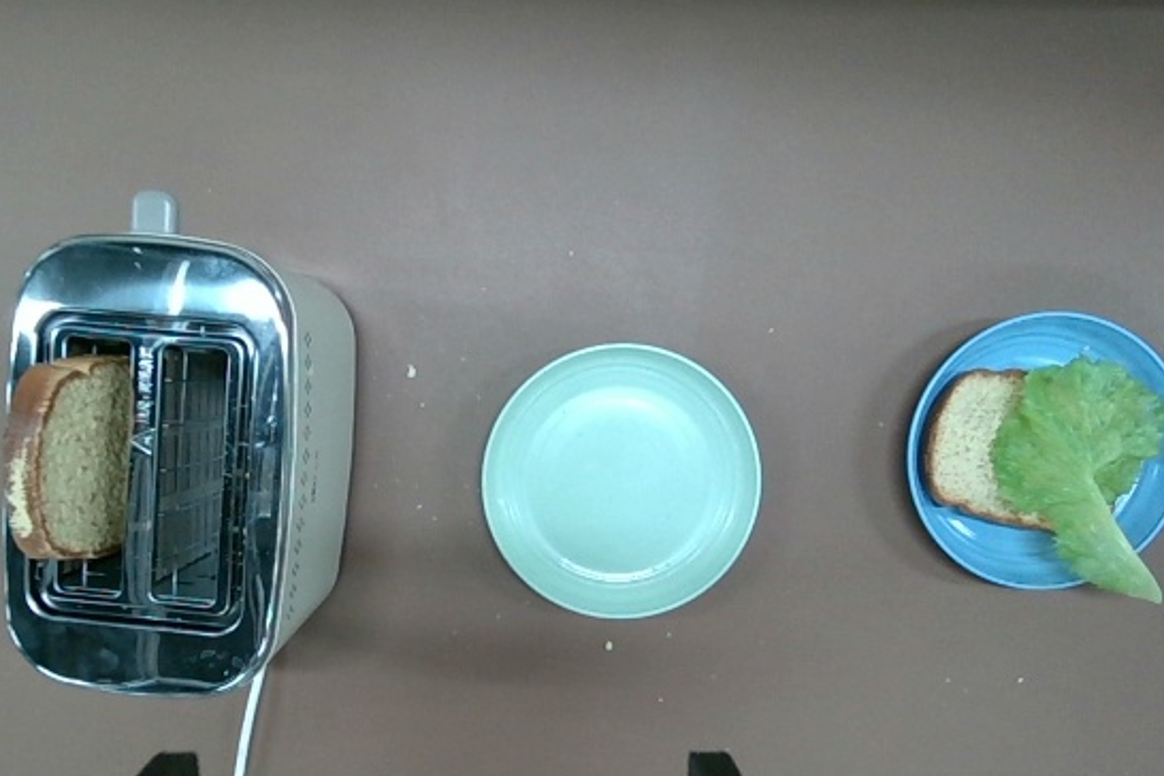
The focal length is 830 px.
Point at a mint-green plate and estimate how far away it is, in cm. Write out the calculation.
Position in the image: (621, 482)
Edge pixels: (482, 481), (762, 481)
Size in pixels = 762 - 482 = 280 px
True size ~ 20.0 cm
Distance from the camera = focal length * true size / size in pixels = 830 * 20.0 / 280 = 59.3 cm
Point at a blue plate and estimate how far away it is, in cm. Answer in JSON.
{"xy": [1039, 555], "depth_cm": 59.9}
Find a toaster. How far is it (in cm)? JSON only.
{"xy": [186, 470], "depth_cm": 46.1}
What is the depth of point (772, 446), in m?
0.609
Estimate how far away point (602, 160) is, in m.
0.591
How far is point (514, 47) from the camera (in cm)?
58.4
